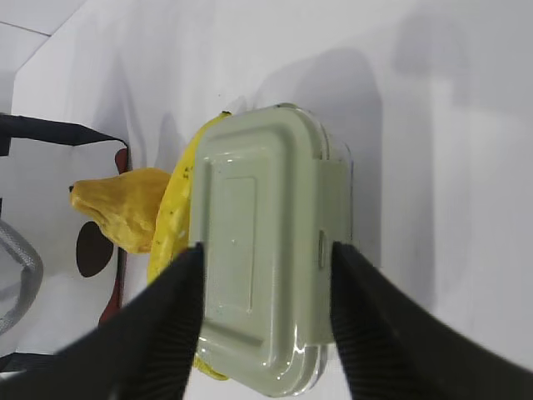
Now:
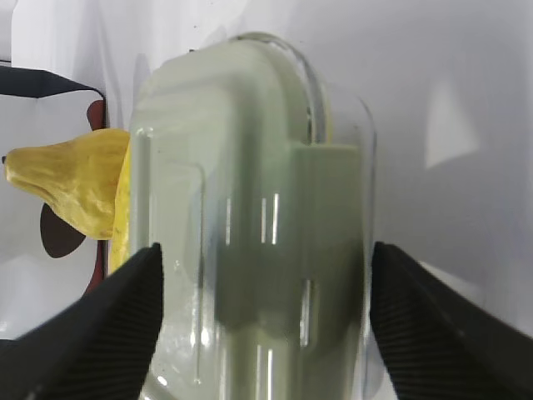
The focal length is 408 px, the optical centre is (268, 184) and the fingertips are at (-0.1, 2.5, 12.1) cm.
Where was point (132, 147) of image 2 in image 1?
[197, 171]
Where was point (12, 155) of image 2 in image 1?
[78, 184]
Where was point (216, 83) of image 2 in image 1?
[266, 130]
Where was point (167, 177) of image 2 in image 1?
[227, 187]
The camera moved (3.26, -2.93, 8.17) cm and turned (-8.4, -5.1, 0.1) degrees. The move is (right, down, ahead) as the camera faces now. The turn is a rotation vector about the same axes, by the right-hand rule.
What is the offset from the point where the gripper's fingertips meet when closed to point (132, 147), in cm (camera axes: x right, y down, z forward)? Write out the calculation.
Same point in image 1: (197, 171)
Lens distortion: small
Without the rotation = (197, 171) rotated by (8.4, 5.1, -0.1) degrees = (233, 111)
Shift in x = 233 - 132 = 101 px
Pixels from centre = 233 - 268 = -35 px
Depth = (focal length · move right - pixels from centre · move ahead) / shift = (408 · 3.26 - (-35) · 8.17) / 101 = (1330.08 - (-285.95)) / 101 = 1616.03 / 101 = 16.0 cm
Right of the camera = (x - centre x) · depth / focal length = (132 - 268) · 16.0 / 408 = -5.3 cm
Down from the camera = (y - centre y) · depth / focal length = (147 - 184) · 16.0 / 408 = -1.5 cm
From the fingertips = (right, down, depth) - fingertips = (-5.3, -1.5, 16.0) - (-0.1, 2.5, 12.1) = (-5.2, -4.0, 3.9) cm
Between the fingers? no
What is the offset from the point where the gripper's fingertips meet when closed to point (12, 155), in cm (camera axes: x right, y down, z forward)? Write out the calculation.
Same point in image 1: (78, 184)
Lens distortion: small
Without the rotation = (78, 184) rotated by (8.4, 5.1, -0.1) degrees = (119, 125)
Shift in x = 119 - 12 = 107 px
Pixels from centre = 119 - 268 = -149 px
Depth = (focal length · move right - pixels from centre · move ahead) / shift = (408 · 3.26 - (-149) · 8.17) / 107 = (1330.08 - (-1217.33)) / 107 = 2547.41 / 107 = 23.8 cm
Right of the camera = (x - centre x) · depth / focal length = (12 - 268) · 23.8 / 408 = -14.9 cm
Down from the camera = (y - centre y) · depth / focal length = (155 - 184) · 23.8 / 408 = -1.7 cm
From the fingertips = (right, down, depth) - fingertips = (-14.9, -1.7, 23.8) - (-0.1, 2.5, 12.1) = (-14.8, -4.2, 11.7) cm
Between the fingers? no
